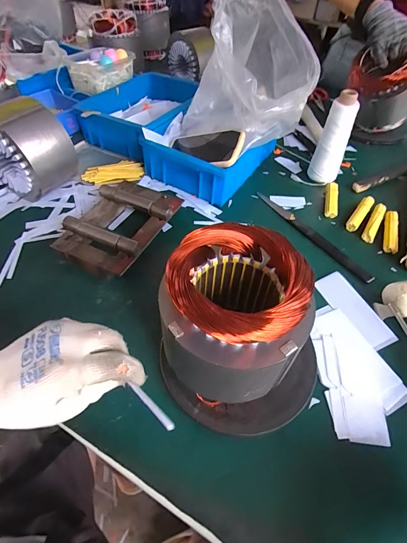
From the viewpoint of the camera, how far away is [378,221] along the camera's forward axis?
576 mm

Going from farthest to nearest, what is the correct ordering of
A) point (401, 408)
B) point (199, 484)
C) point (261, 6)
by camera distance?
point (261, 6) → point (401, 408) → point (199, 484)

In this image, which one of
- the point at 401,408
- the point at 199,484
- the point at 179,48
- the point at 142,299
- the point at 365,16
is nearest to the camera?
the point at 199,484

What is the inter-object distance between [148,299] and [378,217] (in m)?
0.448

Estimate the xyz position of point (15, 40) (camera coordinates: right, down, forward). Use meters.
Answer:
(-0.474, -0.582, 0.787)

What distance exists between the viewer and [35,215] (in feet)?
1.896

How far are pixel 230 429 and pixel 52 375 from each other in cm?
21.1

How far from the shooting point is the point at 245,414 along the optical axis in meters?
0.363

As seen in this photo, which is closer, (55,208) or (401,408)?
(401,408)

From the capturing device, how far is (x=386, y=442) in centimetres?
35.0

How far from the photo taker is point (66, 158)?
0.591 m

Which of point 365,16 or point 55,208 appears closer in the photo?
point 55,208

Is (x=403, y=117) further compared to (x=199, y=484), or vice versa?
(x=403, y=117)

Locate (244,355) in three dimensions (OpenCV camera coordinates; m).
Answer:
(0.037, 0.074, 0.277)

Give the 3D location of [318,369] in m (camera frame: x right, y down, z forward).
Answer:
(0.147, 0.125, 0.399)

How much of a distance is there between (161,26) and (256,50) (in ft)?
2.155

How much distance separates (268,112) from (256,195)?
202 millimetres

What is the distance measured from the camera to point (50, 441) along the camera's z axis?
52.7cm

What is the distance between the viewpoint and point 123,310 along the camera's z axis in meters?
0.461

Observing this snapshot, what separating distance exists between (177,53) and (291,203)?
61.3 cm

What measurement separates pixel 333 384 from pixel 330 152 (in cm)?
47.9

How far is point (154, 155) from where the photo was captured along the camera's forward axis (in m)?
0.611

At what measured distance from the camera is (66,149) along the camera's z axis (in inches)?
22.80
